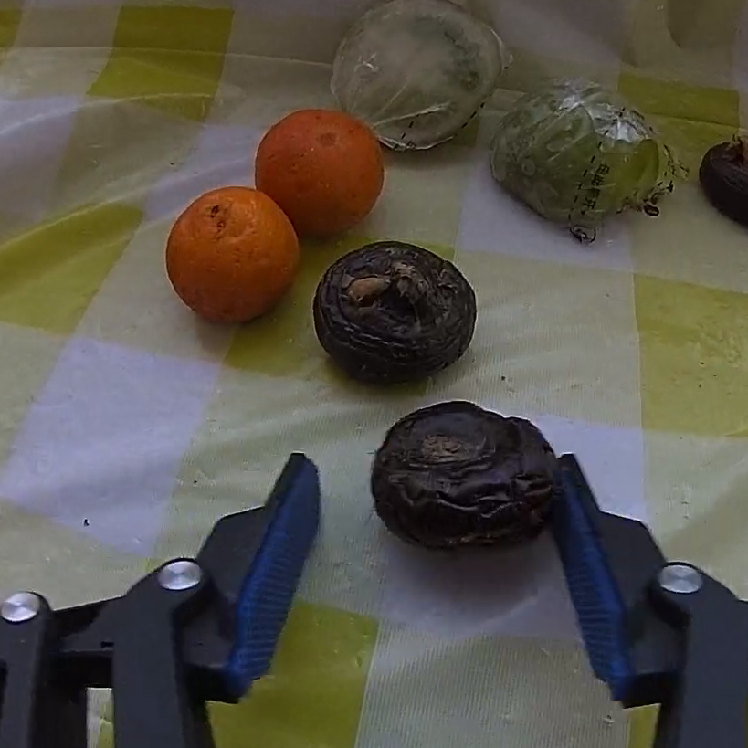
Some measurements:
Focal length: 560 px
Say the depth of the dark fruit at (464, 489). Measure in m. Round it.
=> It's about 0.10 meters away.
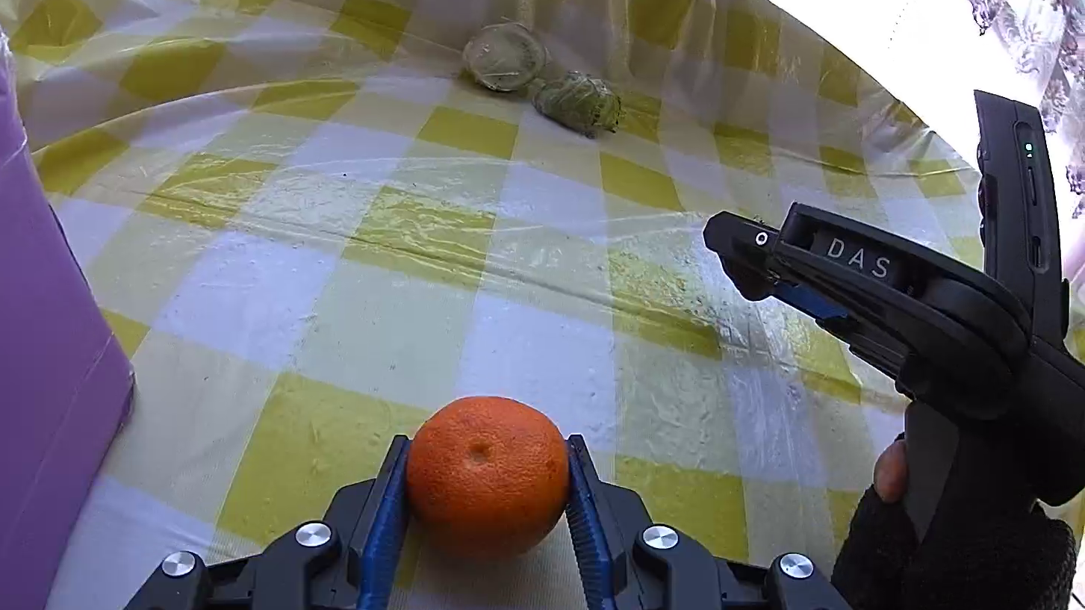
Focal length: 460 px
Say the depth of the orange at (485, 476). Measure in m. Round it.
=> It's about 0.10 meters away.
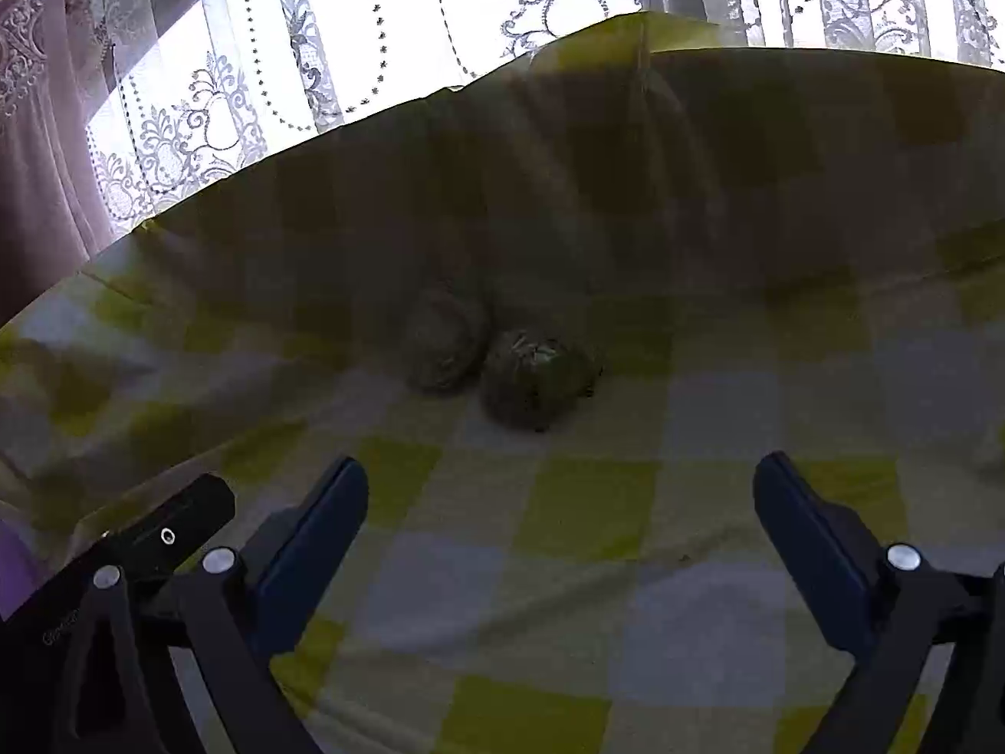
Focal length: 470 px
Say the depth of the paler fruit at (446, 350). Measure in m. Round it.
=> It's about 0.28 meters away.
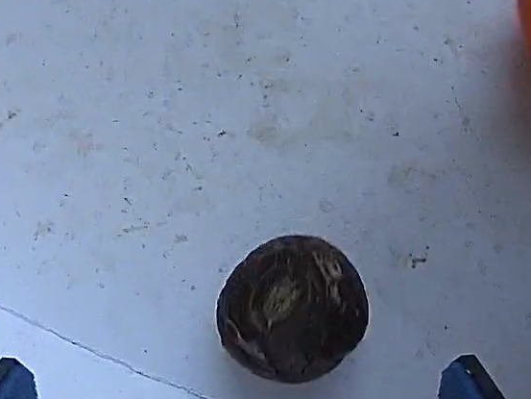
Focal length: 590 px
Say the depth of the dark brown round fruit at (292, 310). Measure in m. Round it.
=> It's about 0.14 meters away.
